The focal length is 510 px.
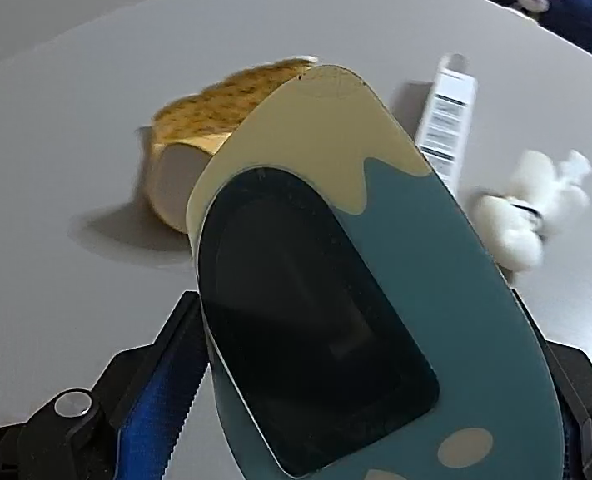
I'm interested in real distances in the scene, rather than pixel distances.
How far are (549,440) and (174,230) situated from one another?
0.691 feet

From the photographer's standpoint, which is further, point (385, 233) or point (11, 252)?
point (11, 252)

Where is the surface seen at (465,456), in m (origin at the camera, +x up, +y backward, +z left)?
(-0.033, -0.069, -0.024)

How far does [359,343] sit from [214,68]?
29.9 centimetres

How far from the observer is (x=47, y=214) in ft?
0.800

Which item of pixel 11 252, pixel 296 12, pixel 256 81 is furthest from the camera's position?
pixel 296 12

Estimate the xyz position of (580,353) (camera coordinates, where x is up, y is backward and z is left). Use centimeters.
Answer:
(-2.3, -8.5, -5.3)

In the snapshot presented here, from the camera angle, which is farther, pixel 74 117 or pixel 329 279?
pixel 74 117

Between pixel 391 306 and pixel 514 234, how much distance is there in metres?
0.189

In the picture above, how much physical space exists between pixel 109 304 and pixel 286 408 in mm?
151

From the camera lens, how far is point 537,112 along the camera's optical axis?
0.352 m

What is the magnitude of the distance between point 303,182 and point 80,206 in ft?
0.664

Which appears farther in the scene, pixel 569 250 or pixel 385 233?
pixel 569 250

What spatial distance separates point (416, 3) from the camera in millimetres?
444

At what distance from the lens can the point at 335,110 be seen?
3.11 inches

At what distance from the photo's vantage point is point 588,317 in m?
0.238

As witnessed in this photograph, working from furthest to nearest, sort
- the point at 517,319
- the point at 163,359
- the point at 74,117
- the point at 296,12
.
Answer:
the point at 296,12 → the point at 74,117 → the point at 163,359 → the point at 517,319

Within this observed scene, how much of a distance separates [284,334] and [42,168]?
230 millimetres

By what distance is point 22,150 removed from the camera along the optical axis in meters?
0.269

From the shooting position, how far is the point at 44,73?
0.316m

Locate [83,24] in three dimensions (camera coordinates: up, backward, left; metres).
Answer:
(0.165, -0.359, 0.174)

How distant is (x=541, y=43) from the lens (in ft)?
1.413

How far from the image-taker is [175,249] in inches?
9.49
